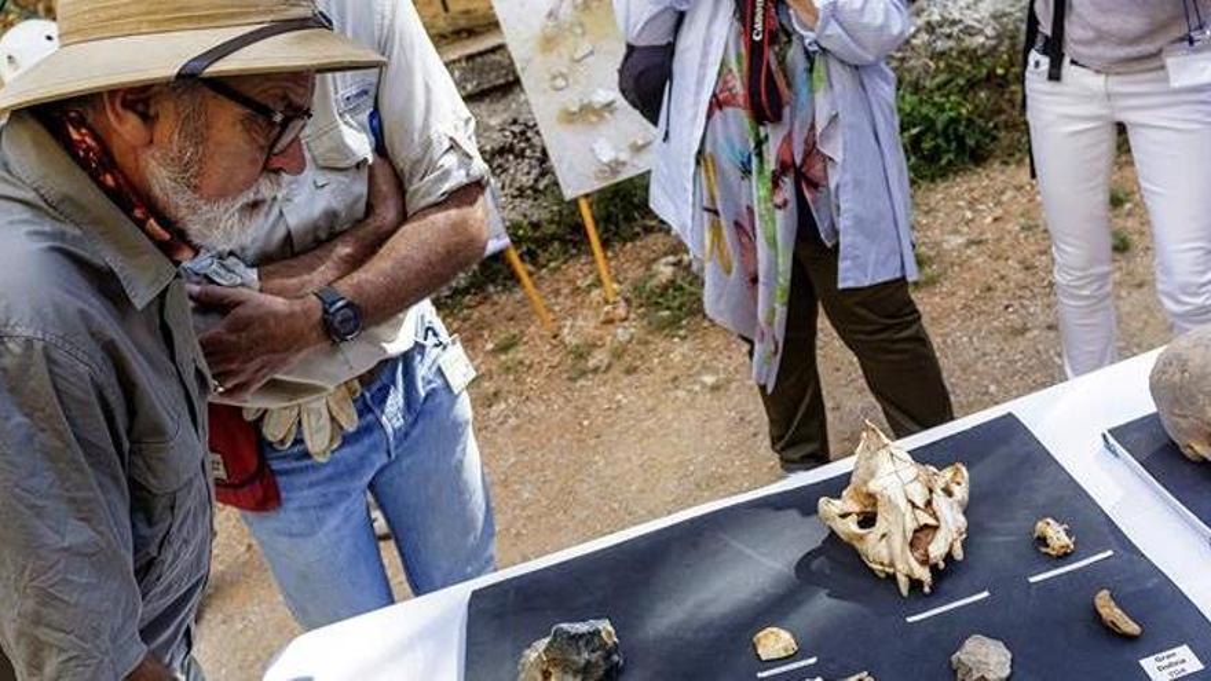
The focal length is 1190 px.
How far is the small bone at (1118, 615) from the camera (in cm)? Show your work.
Edge pixels: (1098, 591), (1137, 637)
Actual size ~ 8.1 cm
Apparent size = sqrt((1137 - 1098)**2 + (637 - 591)**2) = 60 px
Distance = focal length * actual size / apparent size = 1190 * 8.1 / 60 = 160.7 cm
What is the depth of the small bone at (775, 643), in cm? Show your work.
Edge pixels: (752, 643), (798, 643)
Actual size ~ 6.5 cm
Apparent size = 798 - 752 = 46 px
Distance = focal length * actual size / apparent size = 1190 * 6.5 / 46 = 168.2 cm
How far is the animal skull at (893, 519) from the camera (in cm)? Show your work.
Edge pixels: (845, 486), (963, 557)
Actual size ~ 20.6 cm
Apparent size = sqrt((963 - 845)**2 + (557 - 486)**2) = 138 px
Distance = focal length * actual size / apparent size = 1190 * 20.6 / 138 = 177.6 cm
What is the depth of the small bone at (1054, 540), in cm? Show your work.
Edge pixels: (1033, 537), (1074, 537)
Actual size ~ 5.9 cm
Apparent size = 1074 - 1033 = 41 px
Distance = focal length * actual size / apparent size = 1190 * 5.9 / 41 = 171.2 cm
